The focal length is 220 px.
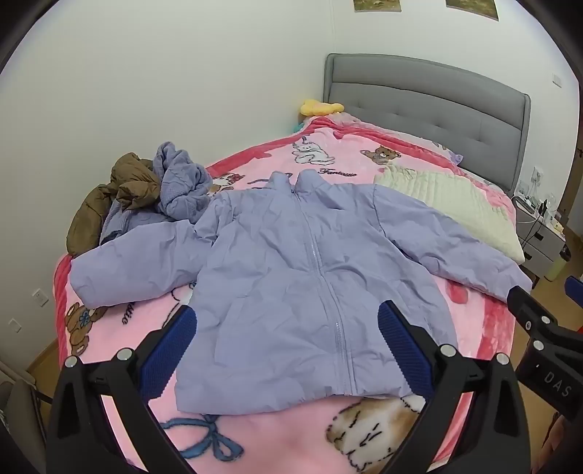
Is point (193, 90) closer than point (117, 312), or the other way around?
point (117, 312)

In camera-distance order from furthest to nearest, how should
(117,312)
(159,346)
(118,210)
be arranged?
(118,210) → (117,312) → (159,346)

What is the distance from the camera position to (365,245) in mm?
463

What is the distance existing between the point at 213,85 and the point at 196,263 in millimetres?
1033

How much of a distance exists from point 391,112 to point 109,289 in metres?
1.718

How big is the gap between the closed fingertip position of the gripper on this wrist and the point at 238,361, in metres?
0.241

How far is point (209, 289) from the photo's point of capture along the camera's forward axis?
1.370ft

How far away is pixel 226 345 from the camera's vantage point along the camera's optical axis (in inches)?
12.90

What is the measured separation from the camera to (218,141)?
114.8 centimetres

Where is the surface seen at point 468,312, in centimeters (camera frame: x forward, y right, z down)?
(36.9, 40.4, 15.1)

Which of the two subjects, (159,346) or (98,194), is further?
(98,194)

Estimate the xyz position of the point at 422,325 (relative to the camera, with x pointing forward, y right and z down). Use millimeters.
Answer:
(336, 241, 143)

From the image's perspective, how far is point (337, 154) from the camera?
40.80 inches

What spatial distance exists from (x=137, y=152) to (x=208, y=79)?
533mm

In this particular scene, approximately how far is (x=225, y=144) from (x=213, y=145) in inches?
3.19

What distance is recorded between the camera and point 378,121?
1.314 meters

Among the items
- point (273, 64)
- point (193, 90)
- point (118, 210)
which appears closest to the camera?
point (118, 210)

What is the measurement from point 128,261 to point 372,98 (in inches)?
66.66

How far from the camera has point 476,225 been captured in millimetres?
471

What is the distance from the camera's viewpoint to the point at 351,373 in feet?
0.895

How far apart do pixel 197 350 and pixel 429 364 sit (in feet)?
1.184

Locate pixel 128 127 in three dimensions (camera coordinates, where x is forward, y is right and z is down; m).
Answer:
(0.741, -0.738, -0.546)

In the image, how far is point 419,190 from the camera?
589 mm

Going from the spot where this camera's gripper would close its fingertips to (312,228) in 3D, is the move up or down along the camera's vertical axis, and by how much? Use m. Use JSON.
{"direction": "up", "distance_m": 0.074}

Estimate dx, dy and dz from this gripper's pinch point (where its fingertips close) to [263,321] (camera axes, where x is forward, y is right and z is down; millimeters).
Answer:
(222, -39, 88)

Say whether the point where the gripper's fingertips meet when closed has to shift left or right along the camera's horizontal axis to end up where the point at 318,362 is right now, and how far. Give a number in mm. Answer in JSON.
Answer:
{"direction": "right", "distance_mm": 45}

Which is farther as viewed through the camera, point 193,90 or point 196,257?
point 193,90
